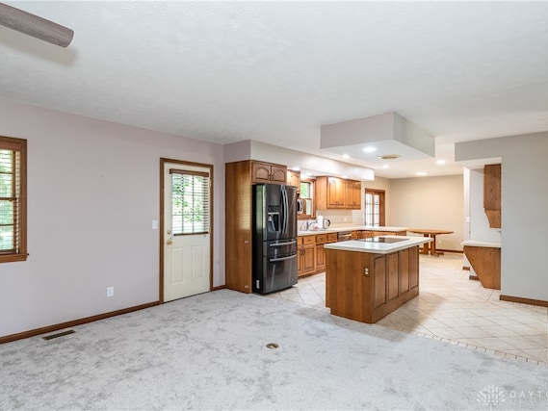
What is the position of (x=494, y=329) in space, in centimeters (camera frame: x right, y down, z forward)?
(247, 139, 357)

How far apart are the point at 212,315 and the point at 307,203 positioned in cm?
380

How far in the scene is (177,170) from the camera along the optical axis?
4.81 m

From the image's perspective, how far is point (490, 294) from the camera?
5070 millimetres

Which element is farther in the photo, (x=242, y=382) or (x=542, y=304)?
(x=542, y=304)

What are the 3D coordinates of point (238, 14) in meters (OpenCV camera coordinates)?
(-0.20, -1.08, 1.80)

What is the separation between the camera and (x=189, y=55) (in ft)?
7.51

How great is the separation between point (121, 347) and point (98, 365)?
1.12 ft

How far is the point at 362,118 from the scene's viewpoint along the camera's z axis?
12.7 ft

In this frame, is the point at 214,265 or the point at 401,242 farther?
the point at 214,265

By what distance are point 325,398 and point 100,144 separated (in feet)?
12.1

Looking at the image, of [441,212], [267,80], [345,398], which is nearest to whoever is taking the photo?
[345,398]

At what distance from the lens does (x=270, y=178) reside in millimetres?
5403

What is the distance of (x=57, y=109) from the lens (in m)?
3.56

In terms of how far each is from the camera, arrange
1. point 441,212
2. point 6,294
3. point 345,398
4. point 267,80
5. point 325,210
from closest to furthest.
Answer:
point 345,398
point 267,80
point 6,294
point 325,210
point 441,212

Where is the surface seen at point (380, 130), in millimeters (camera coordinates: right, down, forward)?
(1240, -871, 3697)

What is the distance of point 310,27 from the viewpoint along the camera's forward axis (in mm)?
1929

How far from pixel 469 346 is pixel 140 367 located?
10.2 ft

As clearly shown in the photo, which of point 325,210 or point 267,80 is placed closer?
point 267,80

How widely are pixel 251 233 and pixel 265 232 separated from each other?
24 cm

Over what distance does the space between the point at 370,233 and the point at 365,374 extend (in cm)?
574

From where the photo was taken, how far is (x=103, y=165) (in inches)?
157

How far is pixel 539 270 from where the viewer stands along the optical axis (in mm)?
4397
